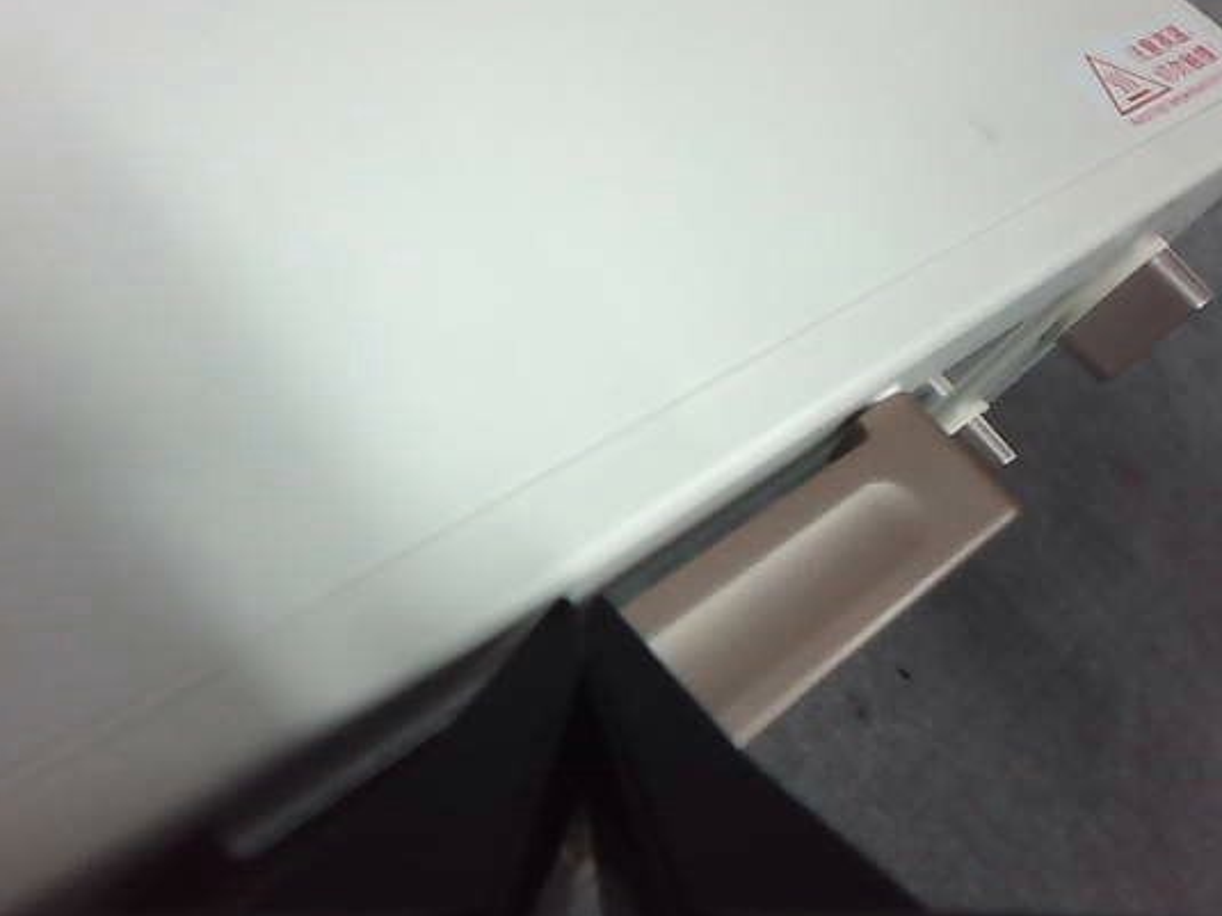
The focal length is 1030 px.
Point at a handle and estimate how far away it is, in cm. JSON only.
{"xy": [818, 569], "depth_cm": 14.3}
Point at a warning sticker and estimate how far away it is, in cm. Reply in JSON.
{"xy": [1161, 78], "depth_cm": 21.4}
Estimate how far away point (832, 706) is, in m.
0.345
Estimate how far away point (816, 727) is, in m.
0.340
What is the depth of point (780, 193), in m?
0.164
